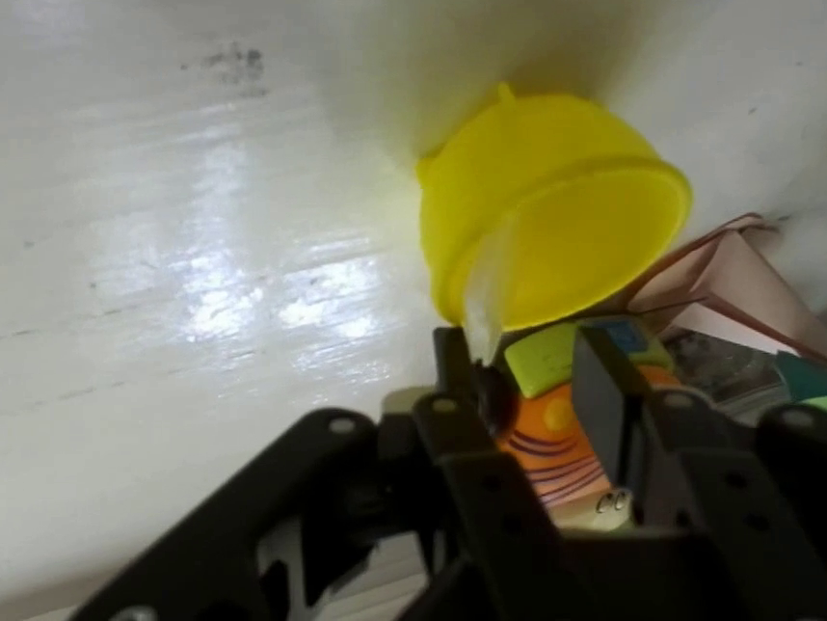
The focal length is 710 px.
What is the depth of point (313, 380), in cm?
24.5
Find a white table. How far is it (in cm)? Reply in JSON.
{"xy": [66, 148], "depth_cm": 12.7}
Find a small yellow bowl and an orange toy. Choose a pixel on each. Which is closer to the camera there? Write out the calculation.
Small yellow bowl: at (510, 153), depth ≈ 13.5 cm
Orange toy: at (552, 418), depth ≈ 24.9 cm
Comparison: 13.5 < 24.9
Closer: small yellow bowl
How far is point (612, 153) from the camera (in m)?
0.127
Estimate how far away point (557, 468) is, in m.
0.252
